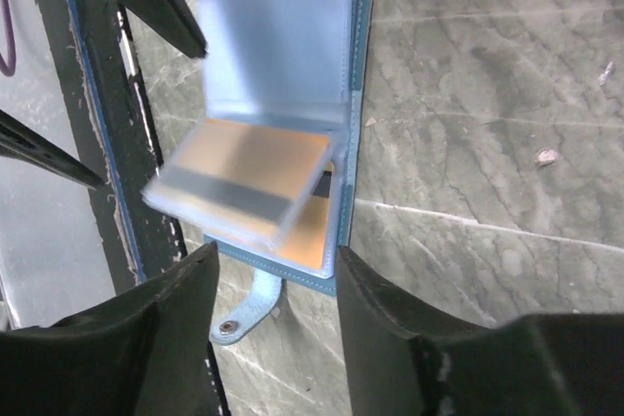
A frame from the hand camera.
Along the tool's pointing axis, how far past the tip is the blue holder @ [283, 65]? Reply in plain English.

87 mm in the pointing direction.

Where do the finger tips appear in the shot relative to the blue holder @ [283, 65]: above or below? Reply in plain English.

In the shot, the finger tips are below the blue holder @ [283, 65].

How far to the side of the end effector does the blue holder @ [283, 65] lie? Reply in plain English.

It's 3 mm to the right.

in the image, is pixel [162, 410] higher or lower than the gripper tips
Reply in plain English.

In the image, pixel [162, 410] appears lower than the gripper tips.

